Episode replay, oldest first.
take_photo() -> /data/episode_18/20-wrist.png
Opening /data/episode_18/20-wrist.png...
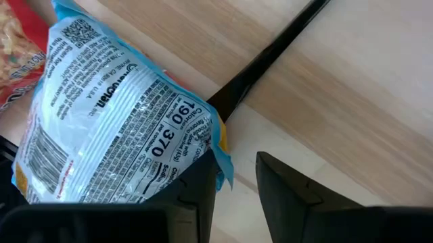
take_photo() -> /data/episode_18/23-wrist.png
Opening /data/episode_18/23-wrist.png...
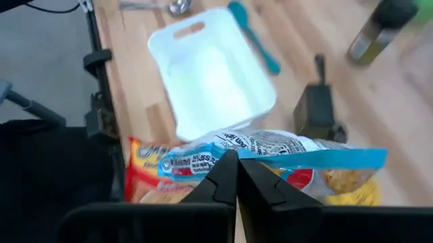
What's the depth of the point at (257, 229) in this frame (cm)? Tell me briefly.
I'd estimate 7.0 centimeters.

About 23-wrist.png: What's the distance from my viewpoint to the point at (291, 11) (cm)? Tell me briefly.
Approximately 42.8 centimeters.

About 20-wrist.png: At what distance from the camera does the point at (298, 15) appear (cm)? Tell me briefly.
About 9.4 centimeters.

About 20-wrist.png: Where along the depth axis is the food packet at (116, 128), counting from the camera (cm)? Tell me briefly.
It's about 8.7 centimeters away.

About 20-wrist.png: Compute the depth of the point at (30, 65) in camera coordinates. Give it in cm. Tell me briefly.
It's roughly 12.2 centimeters from the lens.

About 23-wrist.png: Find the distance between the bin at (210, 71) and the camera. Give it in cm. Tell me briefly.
That's 40.1 centimeters.

